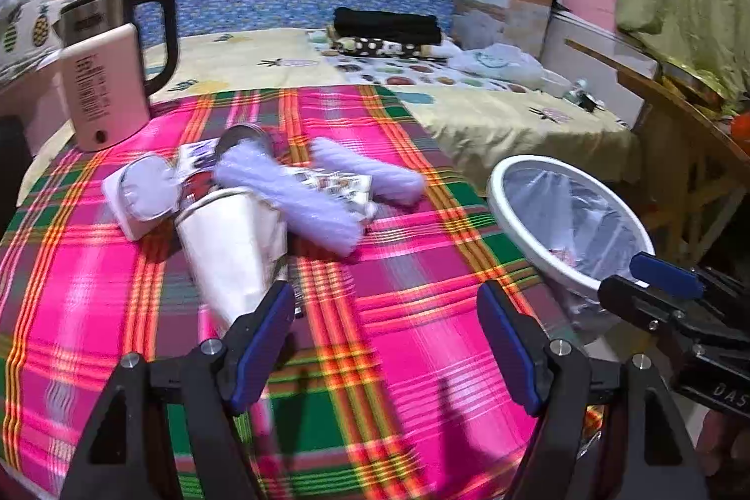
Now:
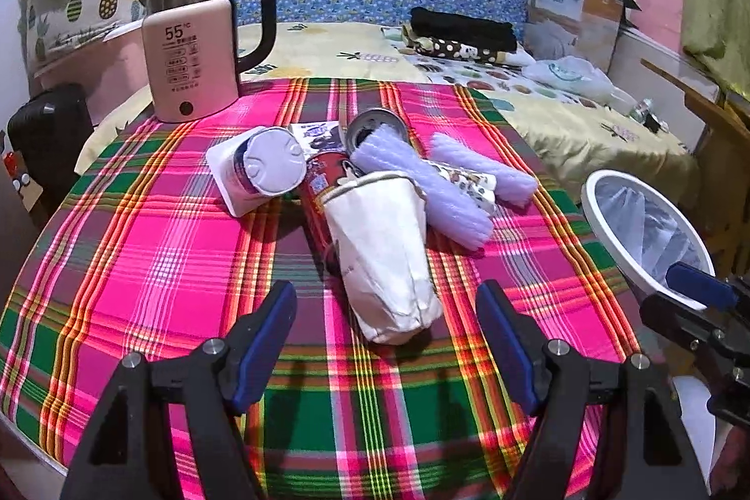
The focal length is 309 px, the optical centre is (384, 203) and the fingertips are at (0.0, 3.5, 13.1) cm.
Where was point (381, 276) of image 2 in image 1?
[221, 293]
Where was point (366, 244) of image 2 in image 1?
[208, 263]
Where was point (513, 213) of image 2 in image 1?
[399, 212]
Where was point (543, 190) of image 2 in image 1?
[441, 184]
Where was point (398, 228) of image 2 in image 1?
[233, 245]
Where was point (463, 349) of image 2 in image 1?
[329, 359]
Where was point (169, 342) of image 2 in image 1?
[83, 361]
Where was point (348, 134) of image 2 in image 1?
[217, 152]
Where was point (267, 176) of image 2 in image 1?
[145, 201]
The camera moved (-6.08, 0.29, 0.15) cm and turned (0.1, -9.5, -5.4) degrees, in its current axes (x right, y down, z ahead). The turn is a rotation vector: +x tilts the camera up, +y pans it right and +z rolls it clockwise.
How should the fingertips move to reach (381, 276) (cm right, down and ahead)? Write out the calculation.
In image 1: (221, 293)
Lens distortion: too large to triangulate
Depth ≈ 14.5 cm
Right of the camera = (x - centre x) × depth / focal length = (381 - 384) × 14.5 / 309 = -0.1 cm
Down from the camera = (y - centre y) × depth / focal length = (276 - 203) × 14.5 / 309 = 3.4 cm
From the fingertips = (right, down, depth) - fingertips = (-0.1, 3.4, 14.5) - (0.0, 3.5, 13.1) = (-0.1, -0.1, 1.4) cm
Between the fingers? maybe
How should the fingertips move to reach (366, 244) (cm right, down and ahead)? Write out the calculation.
In image 1: (208, 263)
Lens distortion: too large to triangulate
Depth ≈ 15.1 cm
Right of the camera = (x - centre x) × depth / focal length = (366 - 384) × 15.1 / 309 = -0.9 cm
Down from the camera = (y - centre y) × depth / focal length = (244 - 203) × 15.1 / 309 = 2.0 cm
From the fingertips = (right, down, depth) - fingertips = (-0.9, 2.0, 15.1) - (0.0, 3.5, 13.1) = (-0.9, -1.5, 2.0) cm
Between the fingers? no
